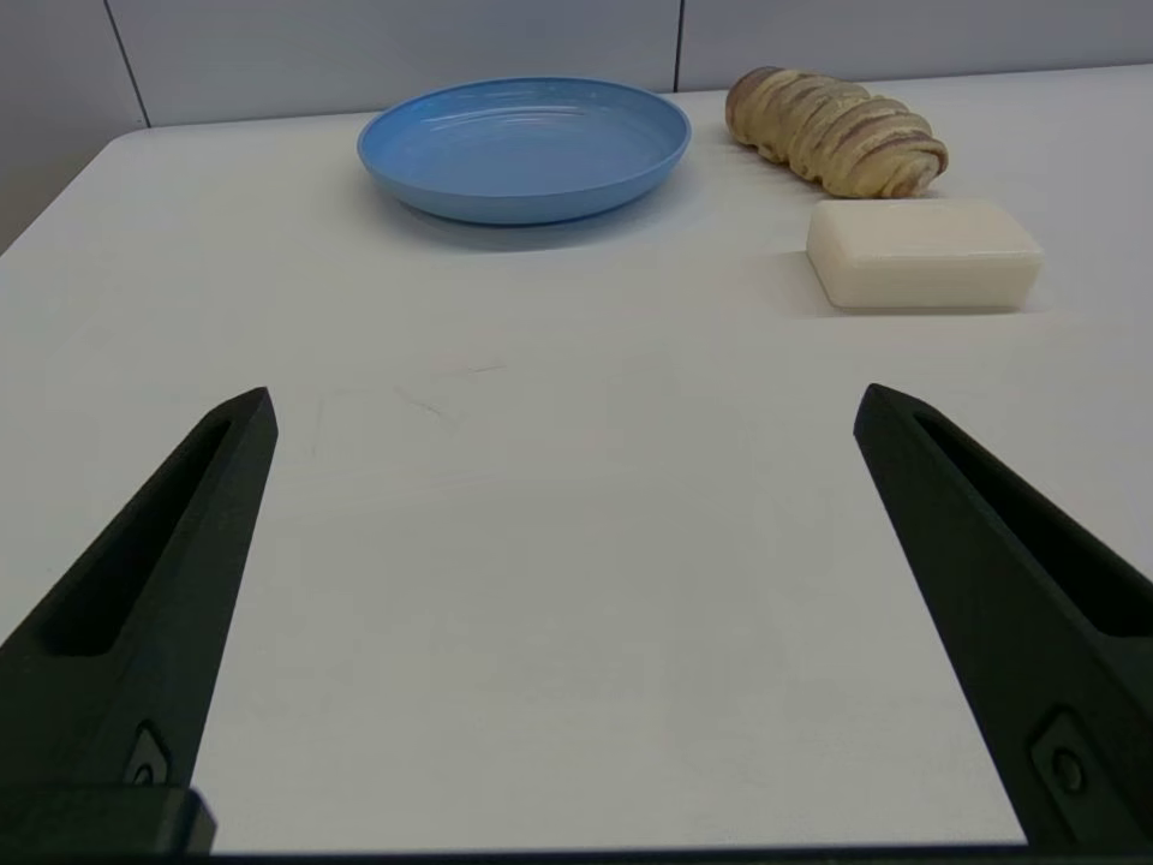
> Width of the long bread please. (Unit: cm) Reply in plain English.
Somewhere near 6.1cm.
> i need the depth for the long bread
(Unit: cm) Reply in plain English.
The depth is 42.5cm.
